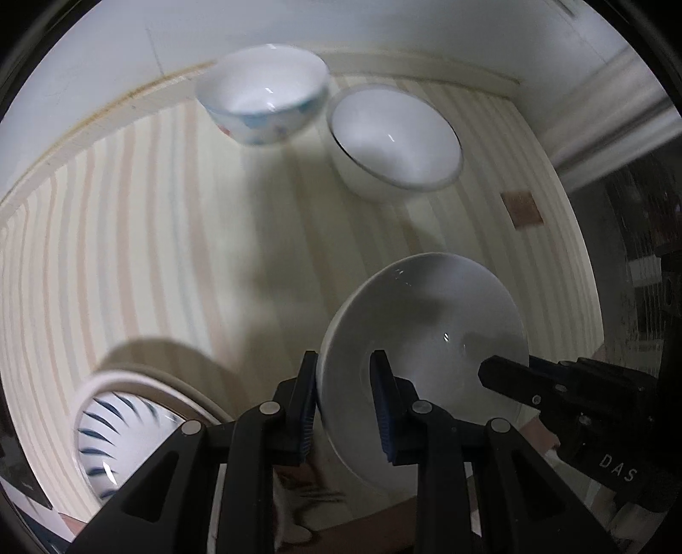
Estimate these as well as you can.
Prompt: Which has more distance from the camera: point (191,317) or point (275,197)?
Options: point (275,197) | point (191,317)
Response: point (275,197)

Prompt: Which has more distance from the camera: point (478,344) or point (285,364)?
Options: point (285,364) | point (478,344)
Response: point (285,364)

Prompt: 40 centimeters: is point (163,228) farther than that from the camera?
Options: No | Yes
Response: No

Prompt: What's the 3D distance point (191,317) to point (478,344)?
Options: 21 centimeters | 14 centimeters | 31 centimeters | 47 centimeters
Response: 21 centimeters

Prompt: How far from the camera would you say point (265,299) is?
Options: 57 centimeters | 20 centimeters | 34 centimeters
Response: 20 centimeters

